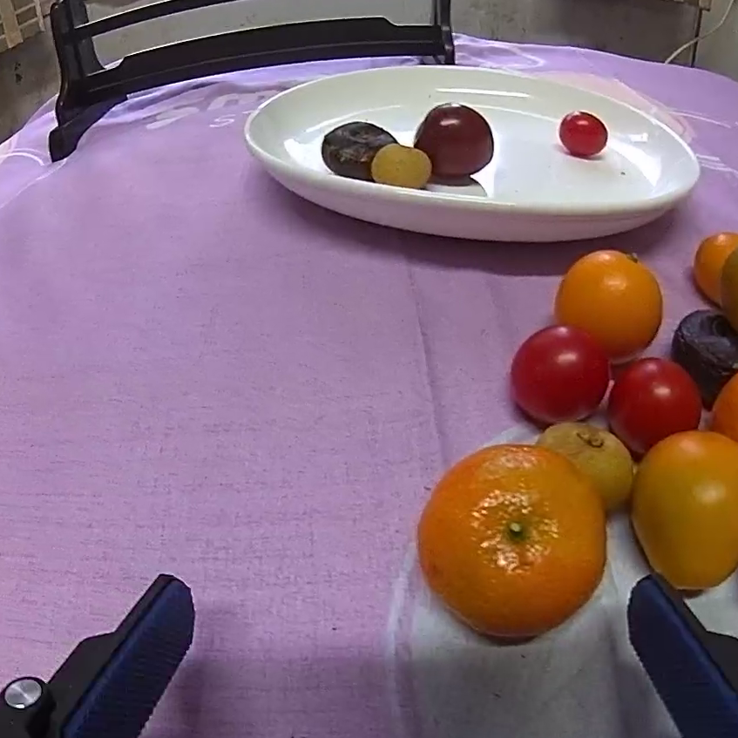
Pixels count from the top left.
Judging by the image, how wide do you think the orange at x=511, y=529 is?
4.1 cm
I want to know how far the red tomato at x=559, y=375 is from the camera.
14.8 cm
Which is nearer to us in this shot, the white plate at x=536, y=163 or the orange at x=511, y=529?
the orange
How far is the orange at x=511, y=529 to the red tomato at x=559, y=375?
6.0 cm
